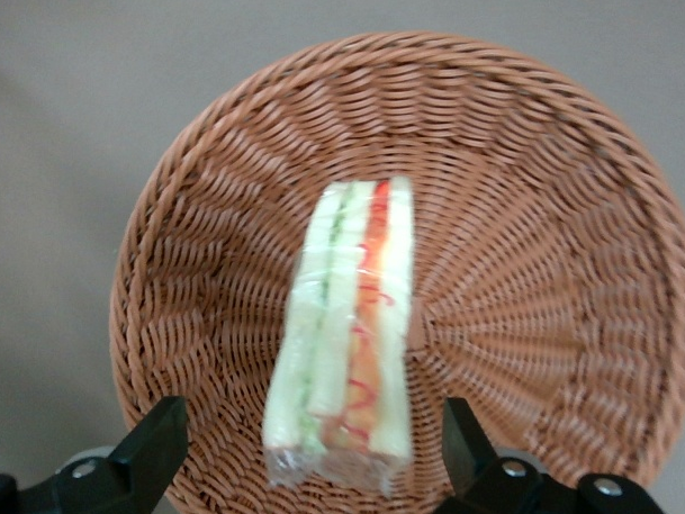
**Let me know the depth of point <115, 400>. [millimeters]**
278 millimeters

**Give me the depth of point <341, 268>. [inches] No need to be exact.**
7 inches

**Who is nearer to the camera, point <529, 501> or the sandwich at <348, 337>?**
point <529, 501>

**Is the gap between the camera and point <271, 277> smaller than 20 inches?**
yes

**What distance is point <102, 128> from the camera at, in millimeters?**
266 millimeters

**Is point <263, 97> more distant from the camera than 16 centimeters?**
yes

